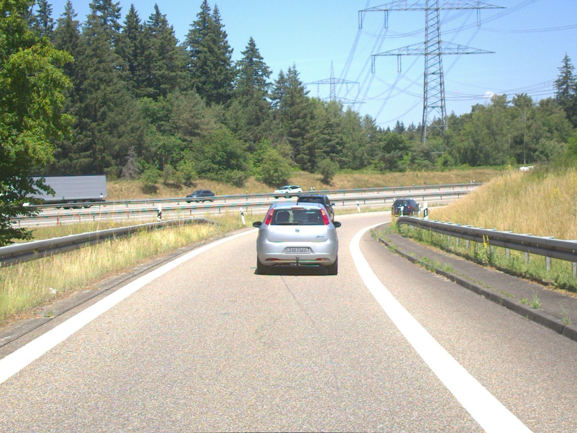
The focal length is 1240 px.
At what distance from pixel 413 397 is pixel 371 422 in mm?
1189

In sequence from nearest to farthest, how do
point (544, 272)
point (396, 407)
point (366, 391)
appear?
1. point (396, 407)
2. point (366, 391)
3. point (544, 272)

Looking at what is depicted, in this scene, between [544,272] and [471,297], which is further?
[544,272]

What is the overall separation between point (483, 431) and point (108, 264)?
16.5 metres

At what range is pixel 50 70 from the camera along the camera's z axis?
28.4 m

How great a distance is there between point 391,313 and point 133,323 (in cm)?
369

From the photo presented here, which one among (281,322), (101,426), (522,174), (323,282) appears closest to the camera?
(101,426)

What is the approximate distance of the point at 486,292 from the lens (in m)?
20.5

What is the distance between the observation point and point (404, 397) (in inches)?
387

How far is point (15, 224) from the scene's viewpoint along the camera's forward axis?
96.1 feet

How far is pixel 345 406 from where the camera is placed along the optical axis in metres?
9.40

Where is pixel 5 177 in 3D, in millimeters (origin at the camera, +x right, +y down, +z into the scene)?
(-6292, -858, 27412)

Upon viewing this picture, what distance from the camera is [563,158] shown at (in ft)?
199

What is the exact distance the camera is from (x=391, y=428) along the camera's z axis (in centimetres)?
840

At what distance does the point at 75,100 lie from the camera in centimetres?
2847

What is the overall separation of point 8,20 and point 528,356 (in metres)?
18.8

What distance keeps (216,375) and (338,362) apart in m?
1.44

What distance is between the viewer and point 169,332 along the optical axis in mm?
14255

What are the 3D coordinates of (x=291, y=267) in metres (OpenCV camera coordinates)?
(0.06, 0.98, 23.90)

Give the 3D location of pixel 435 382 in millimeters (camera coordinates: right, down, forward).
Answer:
(1259, 1412, 10594)

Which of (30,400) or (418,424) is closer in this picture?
(418,424)

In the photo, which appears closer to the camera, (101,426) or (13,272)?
(101,426)

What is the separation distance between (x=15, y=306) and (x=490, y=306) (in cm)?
712
